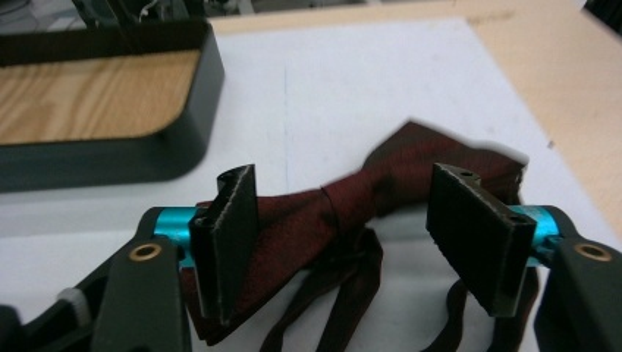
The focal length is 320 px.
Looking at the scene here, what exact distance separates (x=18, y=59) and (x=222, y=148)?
0.498ft

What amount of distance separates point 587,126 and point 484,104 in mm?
61

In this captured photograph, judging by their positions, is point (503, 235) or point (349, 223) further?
point (349, 223)

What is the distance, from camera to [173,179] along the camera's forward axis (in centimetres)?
14.8

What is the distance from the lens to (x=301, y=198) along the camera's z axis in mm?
106

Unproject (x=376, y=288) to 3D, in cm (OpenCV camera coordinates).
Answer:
(2.2, 3.8, 10.9)

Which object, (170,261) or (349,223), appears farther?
(349,223)

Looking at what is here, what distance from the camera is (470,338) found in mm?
99

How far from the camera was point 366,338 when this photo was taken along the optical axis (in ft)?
0.334

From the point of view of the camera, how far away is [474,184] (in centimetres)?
7.5

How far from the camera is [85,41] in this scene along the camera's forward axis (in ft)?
0.619

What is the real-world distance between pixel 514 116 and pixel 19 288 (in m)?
0.228

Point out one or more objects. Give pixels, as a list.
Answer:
- dark red bow tie (352, 201)

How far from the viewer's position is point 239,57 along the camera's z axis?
8.27 inches

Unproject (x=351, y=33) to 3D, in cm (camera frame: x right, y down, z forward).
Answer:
(2.8, -10.0, 22.2)

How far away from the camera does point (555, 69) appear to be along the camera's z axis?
208 mm

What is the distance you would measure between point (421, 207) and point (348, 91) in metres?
0.083
